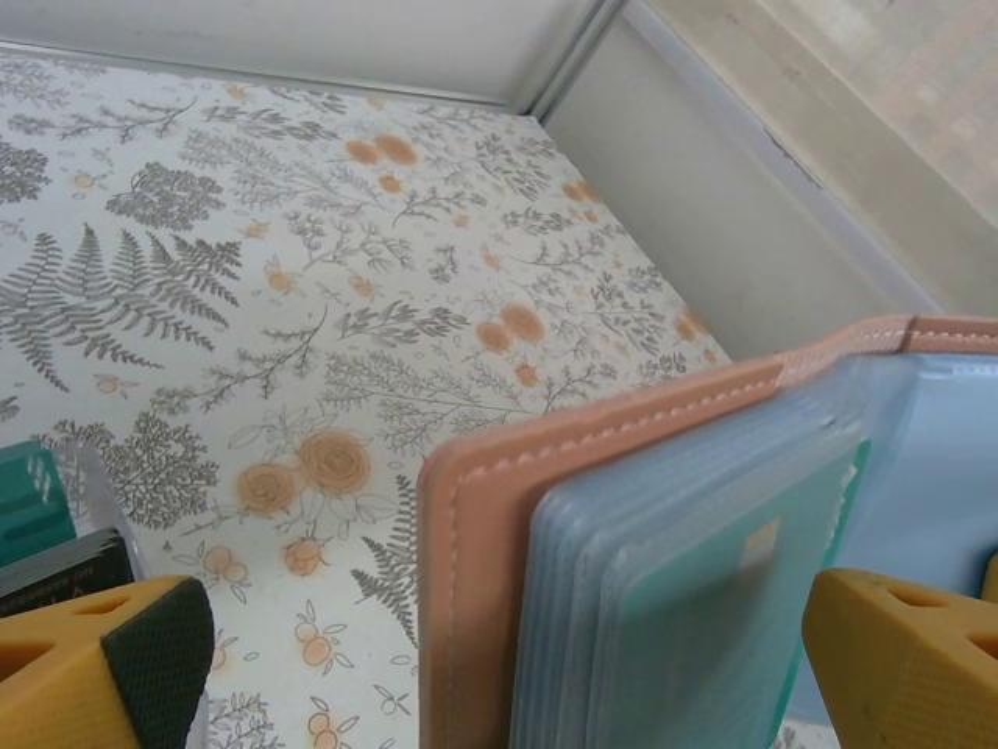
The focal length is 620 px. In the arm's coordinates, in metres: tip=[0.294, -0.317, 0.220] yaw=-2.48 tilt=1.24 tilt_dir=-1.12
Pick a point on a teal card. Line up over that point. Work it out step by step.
Teal card: pixel (702, 626)
Where the gripper would land: (504, 603)
Offset right in the image ~ 0.020 m
Offset up in the image ~ -0.007 m
Image right, in the arm's axes = (cos(yaw), sin(yaw)) = (cos(-2.48), sin(-2.48)) = (-0.789, -0.614)
Image up, in the arm's axes = (-sin(yaw), cos(yaw)) = (0.614, -0.789)
Move = offset right * image right + offset up * image up = 0.020 * (-0.789, -0.614) + (-0.007) * (0.614, -0.789) = (-0.020, -0.007) m
Goal = tip + move = (0.294, -0.317) + (-0.020, -0.007) = (0.274, -0.324) m
Distance to move = sqrt((-0.020)**2 + (-0.007)**2) = 0.021 m
Lined up before moving (within 0.02 m)? 0.021 >= 0.02, so no
